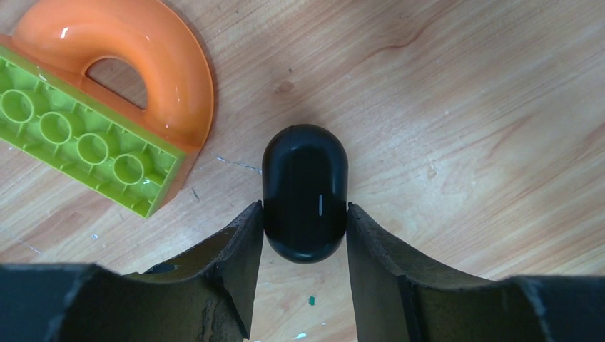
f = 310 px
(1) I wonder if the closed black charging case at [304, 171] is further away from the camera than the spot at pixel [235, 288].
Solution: Yep.
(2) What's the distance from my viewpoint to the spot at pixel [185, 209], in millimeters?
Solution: Roughly 164 millimeters.
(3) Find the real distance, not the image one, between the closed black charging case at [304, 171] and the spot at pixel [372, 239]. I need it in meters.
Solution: That's roughly 0.046 meters.
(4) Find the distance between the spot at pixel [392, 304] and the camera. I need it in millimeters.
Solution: Estimated at 74 millimeters.
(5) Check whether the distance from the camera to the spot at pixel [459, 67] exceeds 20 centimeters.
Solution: Nope.
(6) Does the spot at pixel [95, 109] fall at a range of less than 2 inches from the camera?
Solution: Nope.
